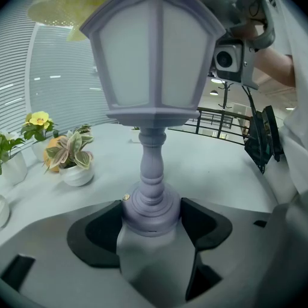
<question>the depth at the lamp at (x=154, y=78)? Report lengths in cm. A rough figure will do.</question>
<answer>4</answer>
<question>camera-to-point (x=97, y=147) minus camera-to-point (x=157, y=181)? Report lengths in cm. A rough figure will do.</question>
<answer>20</answer>
<question>Estimate depth: point (x=90, y=194). Report lengths in cm. A rough figure will do.</question>
<answer>12</answer>
<question>What's the depth of point (x=81, y=124) in this frame? Report lengths in cm. A rough figure will do.</question>
<answer>62</answer>
